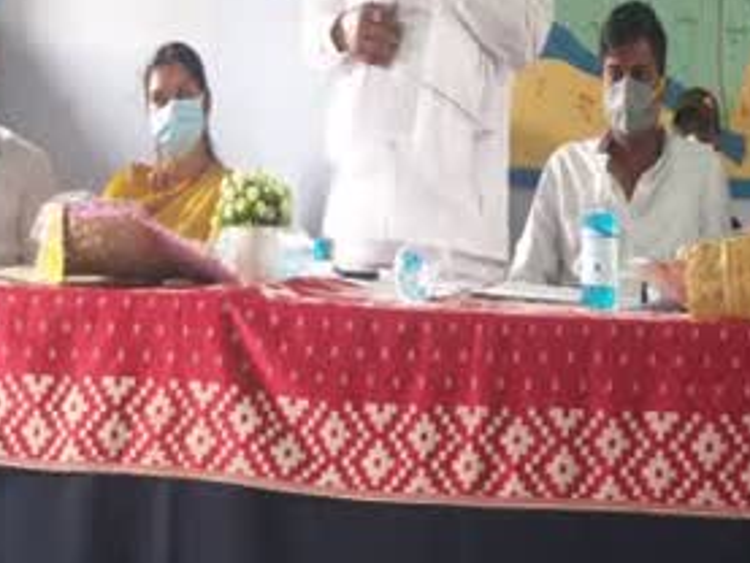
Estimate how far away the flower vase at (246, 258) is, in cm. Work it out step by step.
Edge pixels: (212, 246), (281, 246)
Real size ≈ 10.3 cm
Apparent size = 281 − 212 = 69 px
Focal length ≈ 1790 px
Depth = focal length × real size ÷ apparent size = 1790 × 10.3 ÷ 69 = 267.2 cm
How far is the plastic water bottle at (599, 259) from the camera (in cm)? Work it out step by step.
Edge pixels: (600, 207), (598, 310)
Real size ≈ 15.4 cm
Apparent size = √((600 − 598)² + (310 − 207)²) = 103 px
Depth = focal length × real size ÷ apparent size = 1790 × 15.4 ÷ 103 = 267.6 cm
